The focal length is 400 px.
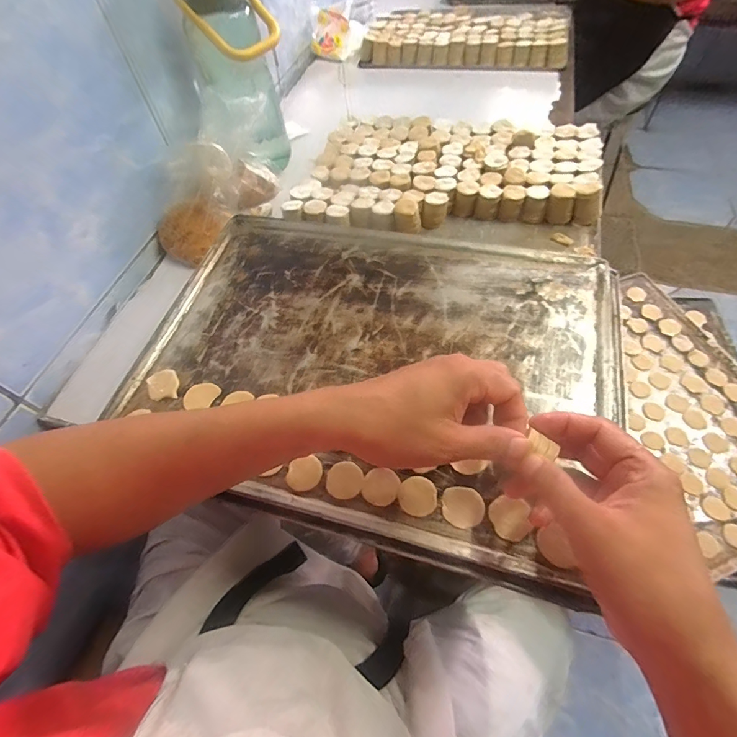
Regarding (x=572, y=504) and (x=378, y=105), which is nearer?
(x=572, y=504)

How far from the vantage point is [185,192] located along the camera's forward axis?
1.932 feet

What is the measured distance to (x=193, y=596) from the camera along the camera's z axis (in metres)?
0.457

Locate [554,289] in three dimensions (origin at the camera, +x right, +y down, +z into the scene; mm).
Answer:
(195, -83, 416)

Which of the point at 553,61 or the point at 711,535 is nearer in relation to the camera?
the point at 711,535

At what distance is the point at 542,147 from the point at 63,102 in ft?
2.122

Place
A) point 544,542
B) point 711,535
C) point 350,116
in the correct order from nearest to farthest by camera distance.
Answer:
point 544,542, point 711,535, point 350,116

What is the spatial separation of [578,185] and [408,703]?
0.663 meters

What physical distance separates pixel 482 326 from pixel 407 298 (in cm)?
8.7

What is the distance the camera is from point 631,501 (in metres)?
0.230

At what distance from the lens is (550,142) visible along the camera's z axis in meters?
0.626

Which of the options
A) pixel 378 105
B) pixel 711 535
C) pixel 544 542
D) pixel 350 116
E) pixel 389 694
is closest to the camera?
pixel 544 542

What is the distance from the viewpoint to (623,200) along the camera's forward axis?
6.007 ft

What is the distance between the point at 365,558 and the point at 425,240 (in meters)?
0.717

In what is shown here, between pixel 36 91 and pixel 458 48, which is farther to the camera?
pixel 458 48

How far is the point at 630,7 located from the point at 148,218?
1.330 meters

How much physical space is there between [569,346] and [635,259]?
5.121ft

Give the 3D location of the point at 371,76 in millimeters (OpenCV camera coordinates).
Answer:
(8, -697, 938)

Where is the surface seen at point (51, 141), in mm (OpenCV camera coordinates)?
(-357, -256, 443)

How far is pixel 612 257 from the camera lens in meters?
1.588

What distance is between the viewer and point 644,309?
0.721 meters

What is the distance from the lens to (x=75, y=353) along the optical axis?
0.513m

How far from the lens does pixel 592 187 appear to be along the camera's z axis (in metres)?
0.542
